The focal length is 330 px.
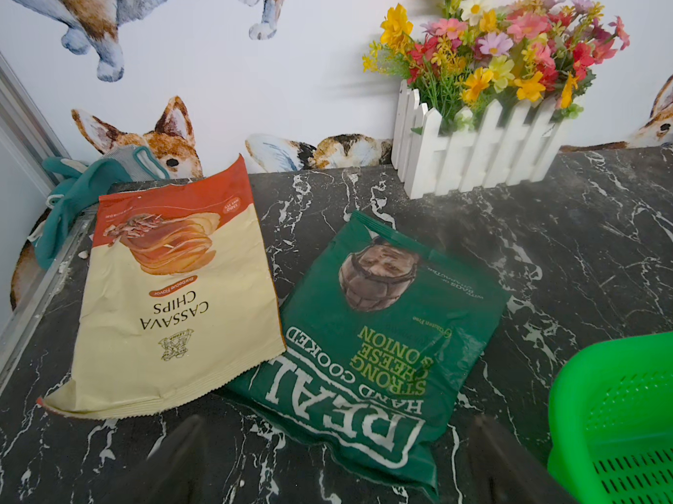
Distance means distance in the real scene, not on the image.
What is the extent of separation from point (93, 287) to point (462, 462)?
14.87 inches

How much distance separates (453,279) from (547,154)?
23.7 cm

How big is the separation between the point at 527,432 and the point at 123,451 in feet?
1.072

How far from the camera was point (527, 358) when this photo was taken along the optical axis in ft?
1.006

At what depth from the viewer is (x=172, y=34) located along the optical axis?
377 millimetres

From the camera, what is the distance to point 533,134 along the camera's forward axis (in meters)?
0.401

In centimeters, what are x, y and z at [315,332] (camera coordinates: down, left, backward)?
(6.5, 1.8, -28.8)

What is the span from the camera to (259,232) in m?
0.379

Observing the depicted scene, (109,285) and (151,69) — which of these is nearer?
(109,285)

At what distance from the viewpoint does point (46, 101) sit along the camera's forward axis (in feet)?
1.352

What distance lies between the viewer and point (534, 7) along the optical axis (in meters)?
0.348

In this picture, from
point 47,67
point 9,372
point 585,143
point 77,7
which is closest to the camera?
point 9,372

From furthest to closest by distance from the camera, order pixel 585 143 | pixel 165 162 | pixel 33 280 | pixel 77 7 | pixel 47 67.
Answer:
1. pixel 585 143
2. pixel 165 162
3. pixel 33 280
4. pixel 47 67
5. pixel 77 7

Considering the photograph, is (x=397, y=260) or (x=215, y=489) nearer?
(x=215, y=489)

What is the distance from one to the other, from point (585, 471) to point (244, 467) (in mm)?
225

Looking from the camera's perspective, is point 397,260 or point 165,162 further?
point 165,162

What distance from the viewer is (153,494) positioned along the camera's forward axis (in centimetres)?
7.1

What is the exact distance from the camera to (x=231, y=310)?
1.055ft

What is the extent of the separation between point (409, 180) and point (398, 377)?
255 mm

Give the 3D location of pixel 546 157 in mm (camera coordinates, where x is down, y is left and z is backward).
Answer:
(-119, -282, -433)

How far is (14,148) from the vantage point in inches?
15.94

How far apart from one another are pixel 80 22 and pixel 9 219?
9.13 inches

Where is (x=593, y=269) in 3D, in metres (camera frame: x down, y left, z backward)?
(0.018, -0.293, -0.368)
